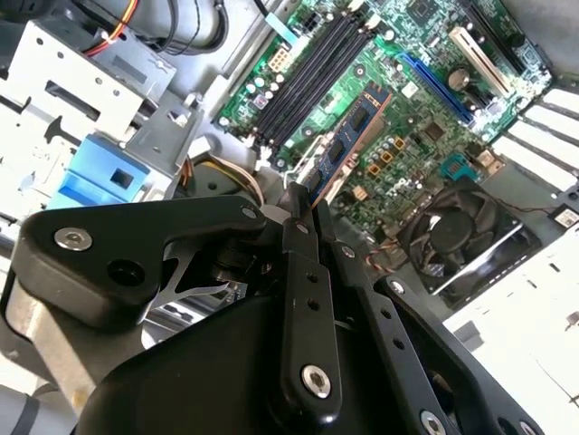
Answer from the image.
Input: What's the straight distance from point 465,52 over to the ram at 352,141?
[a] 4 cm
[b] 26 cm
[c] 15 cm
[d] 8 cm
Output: b
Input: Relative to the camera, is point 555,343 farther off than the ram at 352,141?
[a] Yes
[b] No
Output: a
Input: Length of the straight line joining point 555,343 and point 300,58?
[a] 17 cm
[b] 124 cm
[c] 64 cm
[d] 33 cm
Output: c
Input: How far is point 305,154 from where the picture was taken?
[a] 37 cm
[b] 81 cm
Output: a
